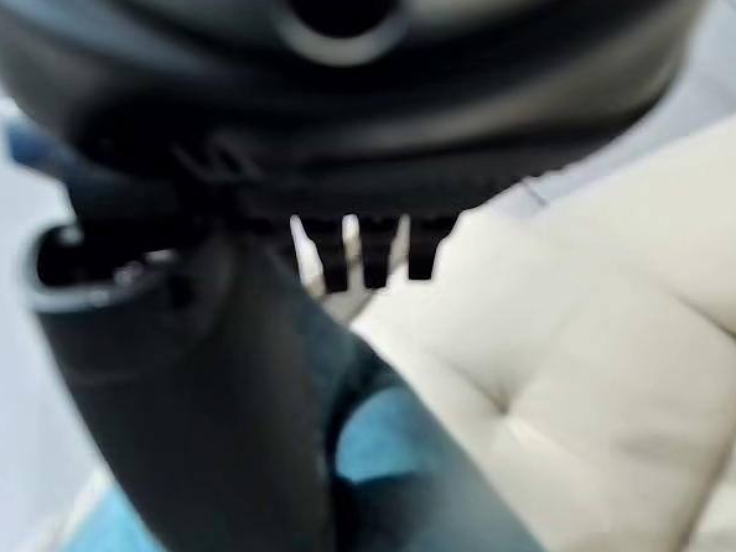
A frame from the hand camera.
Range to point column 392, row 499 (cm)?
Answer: 8.7 cm
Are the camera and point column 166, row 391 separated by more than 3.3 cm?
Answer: yep
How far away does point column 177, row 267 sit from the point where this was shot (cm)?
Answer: 5.8 cm
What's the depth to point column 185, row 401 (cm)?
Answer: 6.1 cm
